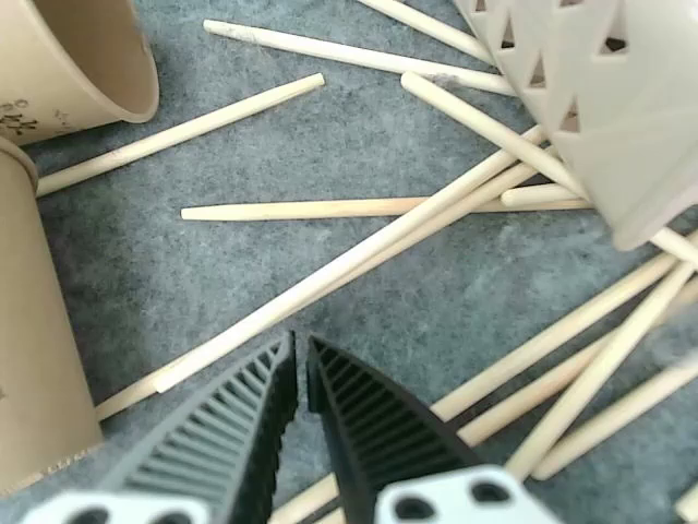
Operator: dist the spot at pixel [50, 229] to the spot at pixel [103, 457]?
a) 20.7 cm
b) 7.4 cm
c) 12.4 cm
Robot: b)
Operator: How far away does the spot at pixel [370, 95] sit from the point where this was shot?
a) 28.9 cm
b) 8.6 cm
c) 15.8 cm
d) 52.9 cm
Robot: c)
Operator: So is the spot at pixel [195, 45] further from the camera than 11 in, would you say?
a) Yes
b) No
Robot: b)
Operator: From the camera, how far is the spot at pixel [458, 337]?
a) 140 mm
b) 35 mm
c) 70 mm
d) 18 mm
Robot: a)
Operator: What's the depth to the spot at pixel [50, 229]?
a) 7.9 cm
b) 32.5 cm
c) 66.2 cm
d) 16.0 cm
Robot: d)
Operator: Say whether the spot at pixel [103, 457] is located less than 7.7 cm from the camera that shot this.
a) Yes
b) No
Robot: b)
